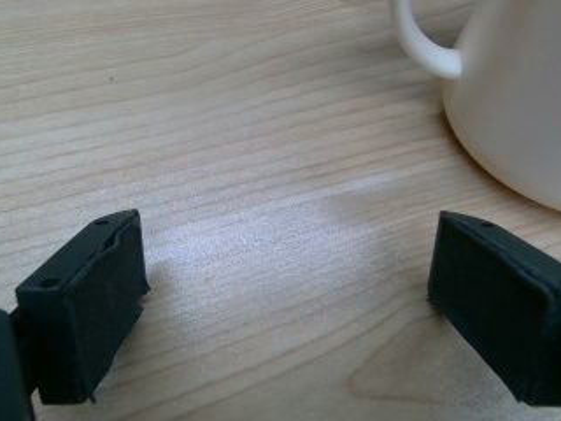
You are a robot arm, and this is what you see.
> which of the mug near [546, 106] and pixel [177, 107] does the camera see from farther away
Pixel [177, 107] is farther.
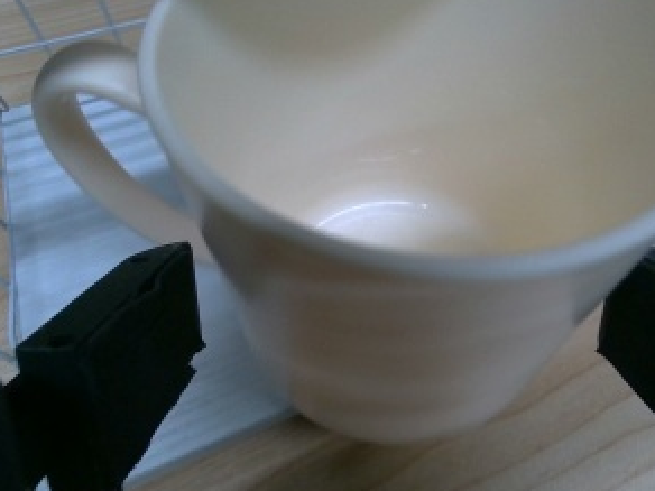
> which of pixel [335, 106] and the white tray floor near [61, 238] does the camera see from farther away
The white tray floor near [61, 238] is farther.
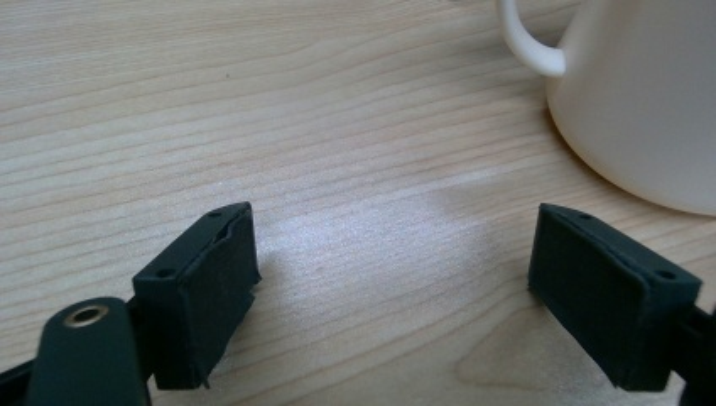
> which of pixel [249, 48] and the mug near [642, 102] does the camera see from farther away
Pixel [249, 48] is farther.
